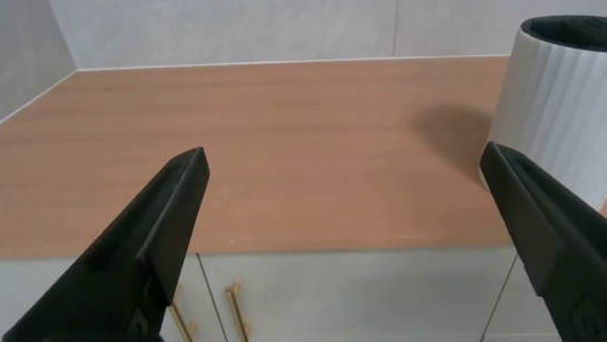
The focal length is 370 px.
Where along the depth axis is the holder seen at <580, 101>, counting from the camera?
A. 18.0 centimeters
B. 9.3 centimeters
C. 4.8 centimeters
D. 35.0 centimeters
D. 35.0 centimeters
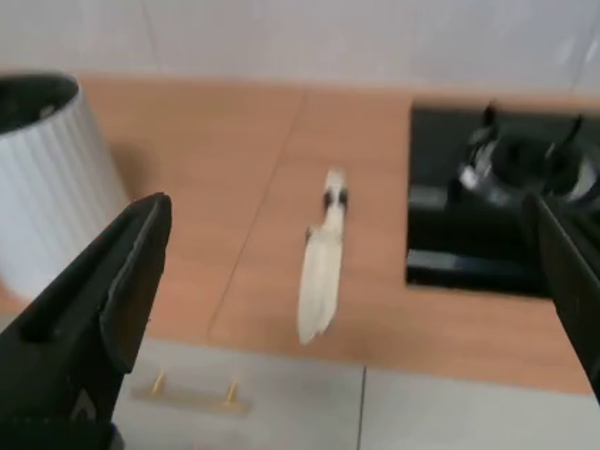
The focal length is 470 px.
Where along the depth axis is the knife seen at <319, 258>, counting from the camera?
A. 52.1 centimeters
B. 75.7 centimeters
A. 52.1 centimeters
